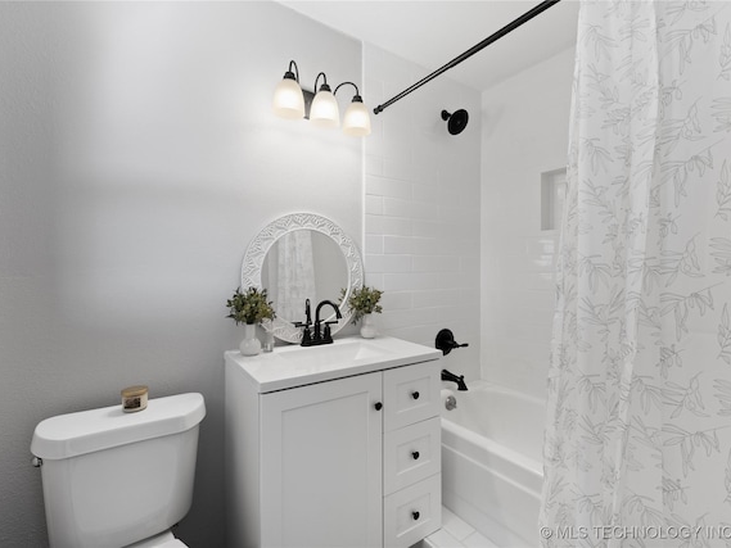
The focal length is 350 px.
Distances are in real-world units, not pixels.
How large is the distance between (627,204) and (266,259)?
1.33m

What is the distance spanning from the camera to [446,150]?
2.30m

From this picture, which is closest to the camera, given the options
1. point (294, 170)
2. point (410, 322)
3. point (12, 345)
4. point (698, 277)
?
point (698, 277)

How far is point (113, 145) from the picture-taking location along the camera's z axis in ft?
4.21

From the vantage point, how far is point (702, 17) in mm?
678

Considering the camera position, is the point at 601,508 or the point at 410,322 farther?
the point at 410,322

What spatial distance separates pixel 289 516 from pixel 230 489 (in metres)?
0.41

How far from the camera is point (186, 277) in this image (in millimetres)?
1416

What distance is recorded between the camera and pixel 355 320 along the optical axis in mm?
1879

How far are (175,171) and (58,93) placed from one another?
1.36ft

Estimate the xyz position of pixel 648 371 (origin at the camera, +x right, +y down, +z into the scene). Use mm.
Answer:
(589, 204, 728)

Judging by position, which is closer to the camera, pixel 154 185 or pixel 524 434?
pixel 154 185

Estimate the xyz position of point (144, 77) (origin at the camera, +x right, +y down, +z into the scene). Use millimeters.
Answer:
(-858, -762, 1340)

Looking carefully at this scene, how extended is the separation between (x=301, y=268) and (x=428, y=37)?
1428 millimetres

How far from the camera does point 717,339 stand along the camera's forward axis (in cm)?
65

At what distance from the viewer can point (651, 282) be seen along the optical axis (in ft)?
2.39

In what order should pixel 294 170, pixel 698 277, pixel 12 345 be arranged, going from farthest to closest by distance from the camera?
pixel 294 170 > pixel 12 345 > pixel 698 277

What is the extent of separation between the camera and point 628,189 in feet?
2.49

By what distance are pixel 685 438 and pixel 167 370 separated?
5.17 feet

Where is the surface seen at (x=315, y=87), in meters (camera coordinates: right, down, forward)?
(-0.25, -0.90, 1.68)

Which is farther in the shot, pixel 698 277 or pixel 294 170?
pixel 294 170

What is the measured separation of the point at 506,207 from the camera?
92.3 inches

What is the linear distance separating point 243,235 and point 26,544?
1.28 m
